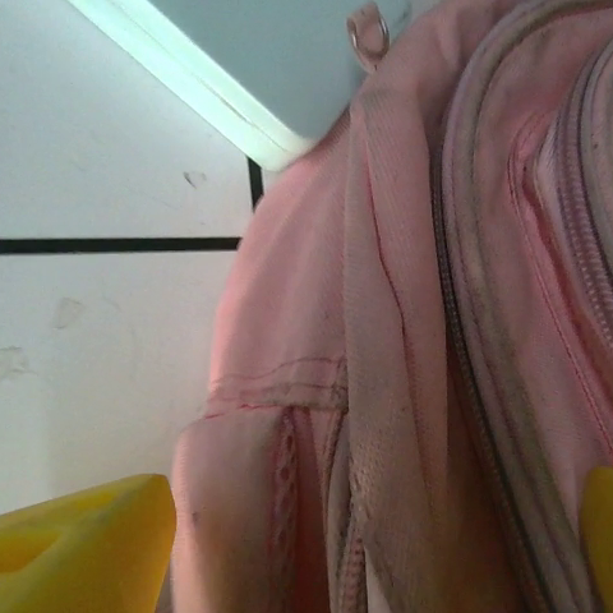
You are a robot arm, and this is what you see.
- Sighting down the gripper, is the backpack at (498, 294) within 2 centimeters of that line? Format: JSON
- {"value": false}
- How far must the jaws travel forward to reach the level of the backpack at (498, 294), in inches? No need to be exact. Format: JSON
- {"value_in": 1}
